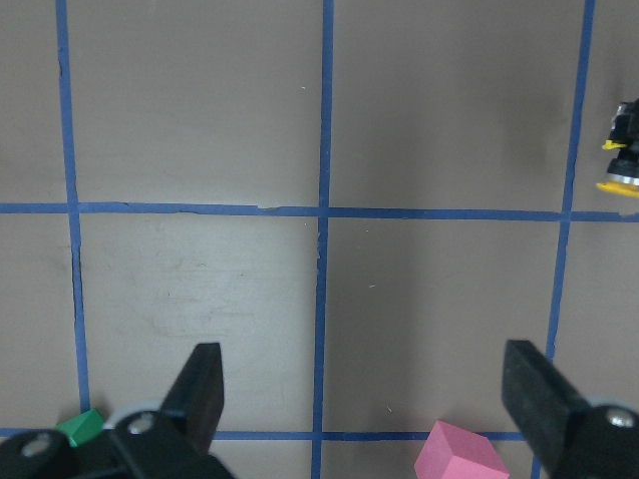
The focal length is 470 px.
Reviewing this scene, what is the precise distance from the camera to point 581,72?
17.08 inches

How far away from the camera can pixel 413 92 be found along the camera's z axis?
434mm

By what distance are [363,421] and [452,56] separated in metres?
0.372

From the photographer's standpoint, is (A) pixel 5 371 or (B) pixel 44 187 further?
(A) pixel 5 371

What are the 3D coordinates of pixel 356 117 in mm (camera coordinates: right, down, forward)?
(35, -114, 437)

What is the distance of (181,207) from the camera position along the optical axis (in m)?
0.449

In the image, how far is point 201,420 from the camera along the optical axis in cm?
12.2

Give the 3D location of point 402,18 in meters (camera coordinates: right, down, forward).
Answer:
(0.076, -0.201, 0.423)

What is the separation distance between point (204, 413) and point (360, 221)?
34.3cm

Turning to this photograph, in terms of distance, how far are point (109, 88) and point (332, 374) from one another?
1.138ft

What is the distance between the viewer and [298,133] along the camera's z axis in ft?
1.441

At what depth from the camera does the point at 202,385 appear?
12.3 cm

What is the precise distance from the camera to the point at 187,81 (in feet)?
1.411

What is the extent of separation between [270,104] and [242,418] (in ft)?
1.038

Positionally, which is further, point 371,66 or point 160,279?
point 160,279

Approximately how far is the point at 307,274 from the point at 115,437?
367 mm

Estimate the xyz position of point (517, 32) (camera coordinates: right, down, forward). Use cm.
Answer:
(18.2, -19.1, 42.7)

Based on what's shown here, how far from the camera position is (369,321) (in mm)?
471

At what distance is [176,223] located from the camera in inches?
17.80

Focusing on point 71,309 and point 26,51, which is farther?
point 71,309

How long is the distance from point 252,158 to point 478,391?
1.084ft
